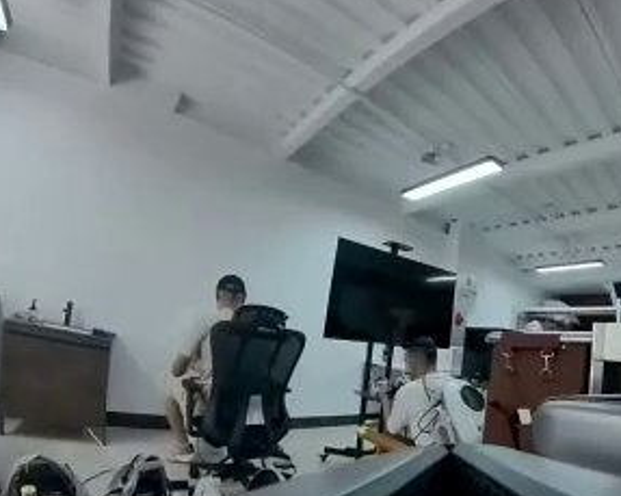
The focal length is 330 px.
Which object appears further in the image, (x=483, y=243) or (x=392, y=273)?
(x=483, y=243)

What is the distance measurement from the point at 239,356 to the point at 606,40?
2.812 metres

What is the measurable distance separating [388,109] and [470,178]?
3.017 ft

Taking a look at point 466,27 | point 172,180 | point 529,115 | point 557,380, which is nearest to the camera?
point 557,380

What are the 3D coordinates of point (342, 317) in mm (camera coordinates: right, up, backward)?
(207, -471, -2222)

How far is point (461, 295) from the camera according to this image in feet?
12.737

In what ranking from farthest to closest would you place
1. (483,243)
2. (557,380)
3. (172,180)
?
(483,243) → (172,180) → (557,380)

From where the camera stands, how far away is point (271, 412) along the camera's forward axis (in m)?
1.723

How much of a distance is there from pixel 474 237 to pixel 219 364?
403.1 centimetres

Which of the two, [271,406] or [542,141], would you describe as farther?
[542,141]

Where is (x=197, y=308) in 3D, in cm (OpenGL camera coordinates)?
(-99.6, -50.4, -296.3)

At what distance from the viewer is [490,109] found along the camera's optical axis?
225.2cm

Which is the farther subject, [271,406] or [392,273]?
[392,273]

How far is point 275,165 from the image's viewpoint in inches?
138.15

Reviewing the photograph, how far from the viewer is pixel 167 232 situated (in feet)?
9.707

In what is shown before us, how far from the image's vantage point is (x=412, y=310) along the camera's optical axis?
97.13 inches

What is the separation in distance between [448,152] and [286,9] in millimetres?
1909

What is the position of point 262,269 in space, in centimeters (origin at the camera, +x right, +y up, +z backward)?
(-45.6, -20.2, -326.7)

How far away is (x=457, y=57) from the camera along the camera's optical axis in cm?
191.9

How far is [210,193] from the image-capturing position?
3.180 meters

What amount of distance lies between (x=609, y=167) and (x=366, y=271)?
2600 millimetres

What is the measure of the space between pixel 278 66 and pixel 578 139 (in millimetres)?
2568

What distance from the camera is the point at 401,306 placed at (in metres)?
2.431
